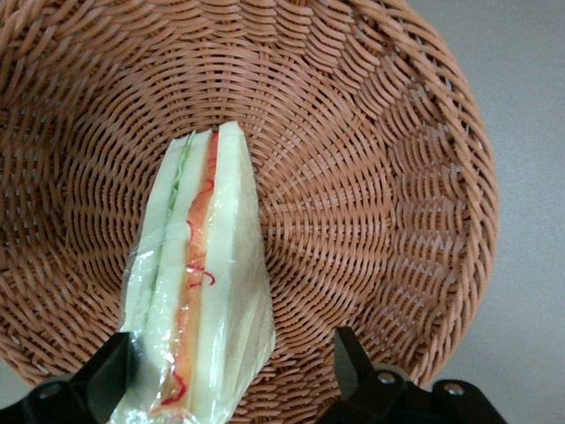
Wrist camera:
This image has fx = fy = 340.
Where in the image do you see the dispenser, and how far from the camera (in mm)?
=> I don't see the dispenser anywhere in the frame.
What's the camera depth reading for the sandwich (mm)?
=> Close to 142 mm.
